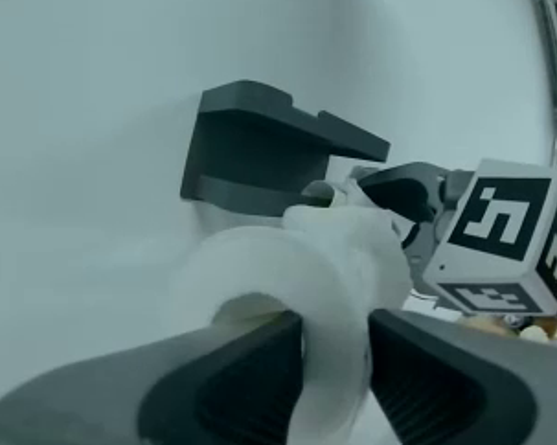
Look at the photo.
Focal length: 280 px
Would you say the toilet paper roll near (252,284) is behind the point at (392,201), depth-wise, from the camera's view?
no
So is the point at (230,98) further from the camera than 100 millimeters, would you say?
yes
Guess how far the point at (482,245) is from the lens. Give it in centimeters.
about 13.4 centimeters
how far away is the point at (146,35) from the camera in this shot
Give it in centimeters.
about 17.5 centimeters
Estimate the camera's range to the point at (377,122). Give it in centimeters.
about 35.7 centimeters
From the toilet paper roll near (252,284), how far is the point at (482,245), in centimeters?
about 12.6 centimeters
